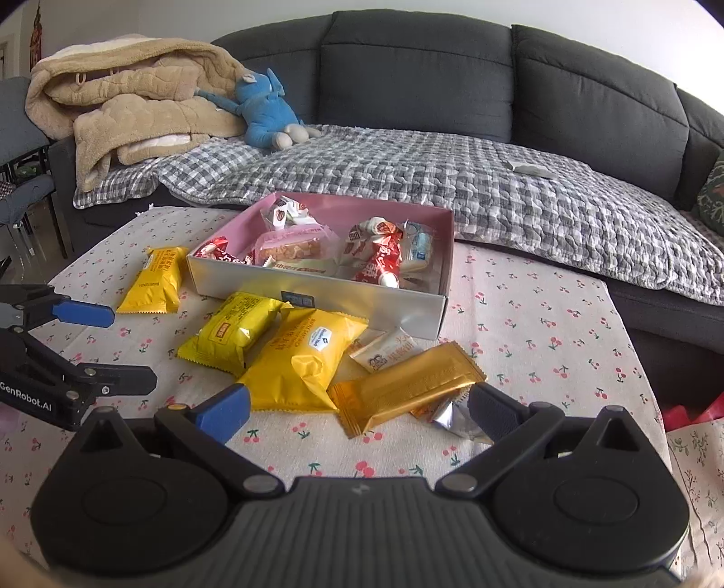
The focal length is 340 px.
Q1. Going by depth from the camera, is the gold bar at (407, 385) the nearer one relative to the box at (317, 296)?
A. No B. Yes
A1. B

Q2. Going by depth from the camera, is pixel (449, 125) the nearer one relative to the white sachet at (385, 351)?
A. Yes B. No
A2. B

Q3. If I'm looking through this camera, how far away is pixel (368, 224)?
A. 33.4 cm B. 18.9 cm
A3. A

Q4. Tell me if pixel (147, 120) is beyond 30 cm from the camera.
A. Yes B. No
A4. A

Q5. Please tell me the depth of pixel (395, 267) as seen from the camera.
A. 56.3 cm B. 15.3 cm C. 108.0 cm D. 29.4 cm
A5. D

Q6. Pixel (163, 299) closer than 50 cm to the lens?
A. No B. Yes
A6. B

